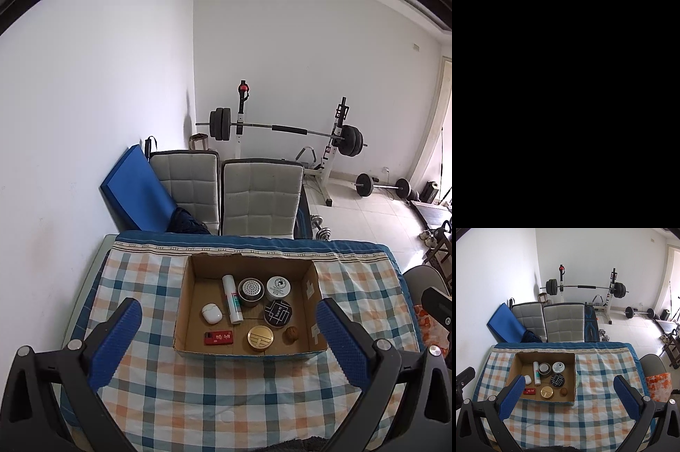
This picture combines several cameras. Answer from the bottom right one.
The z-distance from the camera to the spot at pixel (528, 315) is 1.06 metres.
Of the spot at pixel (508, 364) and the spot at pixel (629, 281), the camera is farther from the spot at pixel (629, 281).
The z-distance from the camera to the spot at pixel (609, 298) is 1.94 metres.
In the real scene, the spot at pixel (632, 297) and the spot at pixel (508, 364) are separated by 2.72 metres, point to point.
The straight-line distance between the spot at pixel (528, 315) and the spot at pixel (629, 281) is 2.19 metres.
